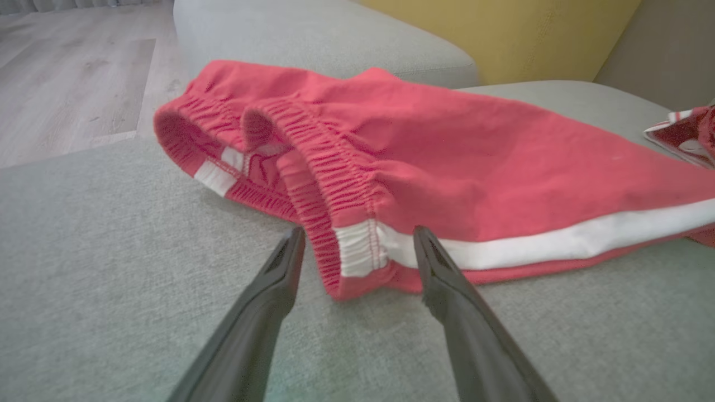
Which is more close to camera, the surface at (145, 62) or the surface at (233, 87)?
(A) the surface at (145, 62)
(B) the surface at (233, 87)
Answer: (B) the surface at (233, 87)
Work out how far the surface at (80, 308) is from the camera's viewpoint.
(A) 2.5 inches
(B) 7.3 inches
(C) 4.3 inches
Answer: (C) 4.3 inches
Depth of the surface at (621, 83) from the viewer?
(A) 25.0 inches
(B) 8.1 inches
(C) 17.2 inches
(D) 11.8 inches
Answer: (A) 25.0 inches
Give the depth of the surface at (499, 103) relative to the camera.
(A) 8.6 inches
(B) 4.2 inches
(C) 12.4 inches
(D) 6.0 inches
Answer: (D) 6.0 inches
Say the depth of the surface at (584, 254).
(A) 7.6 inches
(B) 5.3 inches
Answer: (B) 5.3 inches
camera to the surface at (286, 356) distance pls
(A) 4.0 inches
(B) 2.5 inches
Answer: (A) 4.0 inches
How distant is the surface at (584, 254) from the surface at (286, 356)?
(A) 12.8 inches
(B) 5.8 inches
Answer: (B) 5.8 inches
